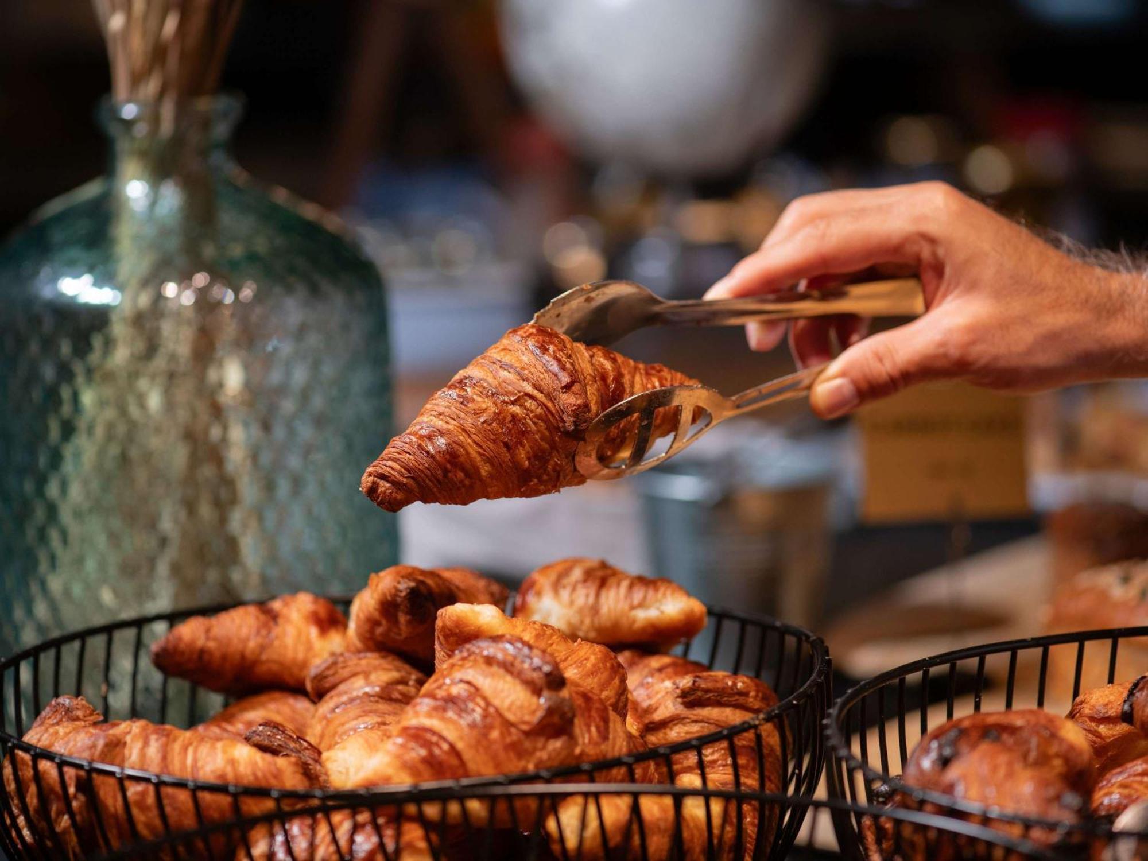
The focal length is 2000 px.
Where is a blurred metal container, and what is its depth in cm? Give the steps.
Position in the image: (745, 526)
Edge pixels: (644, 505), (830, 542)
Apparent size = sqrt((830 - 644)^2 + (542 - 505)^2) = 190 px
Actual size: about 12.8 cm
Distance from the camera = focal length * actual size / apparent size = 2000 * 12.8 / 190 = 134.7 cm
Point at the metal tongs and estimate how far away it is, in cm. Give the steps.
Position in the image: (695, 402)
Edge pixels: (578, 443), (919, 288)
Apparent size = sqrt((919 - 578)^2 + (443 - 288)^2) = 375 px
Actual size: about 17.4 cm
Distance from the camera = focal length * actual size / apparent size = 2000 * 17.4 / 375 = 92.8 cm
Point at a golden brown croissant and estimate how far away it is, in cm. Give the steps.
Position in the image: (509, 422)
Edge pixels: (363, 491), (661, 365)
Apparent size = sqrt((661 - 363)^2 + (491 - 365)^2) = 324 px
Actual size: about 13.7 cm
Distance from the camera = focal length * actual size / apparent size = 2000 * 13.7 / 324 = 84.6 cm
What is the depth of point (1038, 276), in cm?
100.1
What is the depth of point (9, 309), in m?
1.081
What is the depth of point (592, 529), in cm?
159.3
